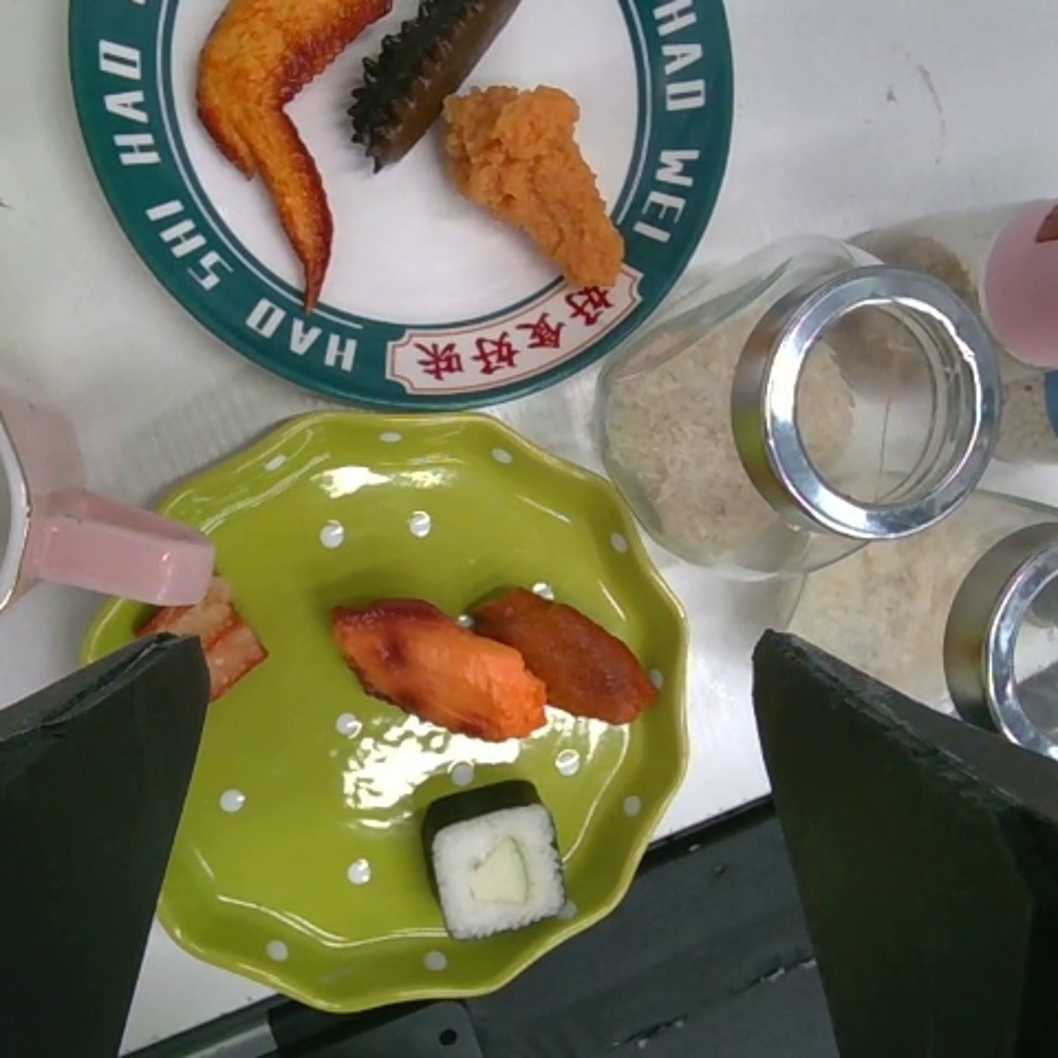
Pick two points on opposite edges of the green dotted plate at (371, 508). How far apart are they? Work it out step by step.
True size ≈ 18.9 cm
Edge pixels: (421, 997), (424, 418)
Apparent size = √((424 - 421)² + (997 - 418)²) = 579 px
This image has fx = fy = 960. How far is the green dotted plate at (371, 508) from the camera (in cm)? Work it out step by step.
Distance = focal length · true size / apparent size = 960 · 18.9 / 579 = 31.3 cm
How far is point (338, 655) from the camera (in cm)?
31.2
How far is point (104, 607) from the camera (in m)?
0.30
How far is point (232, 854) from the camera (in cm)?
31.0
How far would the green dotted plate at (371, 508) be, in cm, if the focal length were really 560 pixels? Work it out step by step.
Distance = focal length · true size / apparent size = 560 · 18.9 / 579 = 18.3 cm
